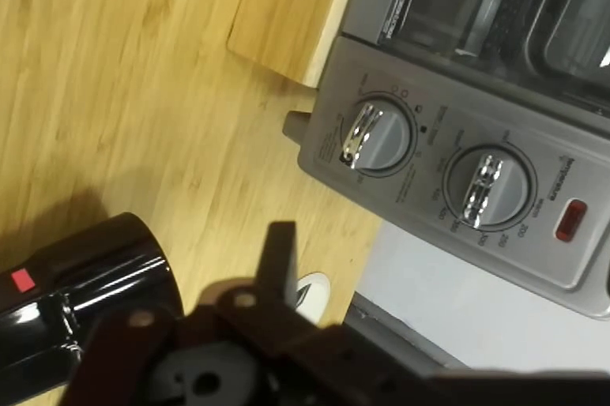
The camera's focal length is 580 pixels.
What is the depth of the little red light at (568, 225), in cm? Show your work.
Real size: about 2.0 cm
Endpoints: (562, 240), (580, 200)
Apparent size = sqrt((580 - 562)^2 + (240 - 200)^2) = 44 px
Distance from the camera = focal length * real size / apparent size = 580 * 2.0 / 44 = 26.4 cm
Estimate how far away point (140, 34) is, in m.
0.304
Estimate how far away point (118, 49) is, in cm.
29.8
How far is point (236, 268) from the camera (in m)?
0.453
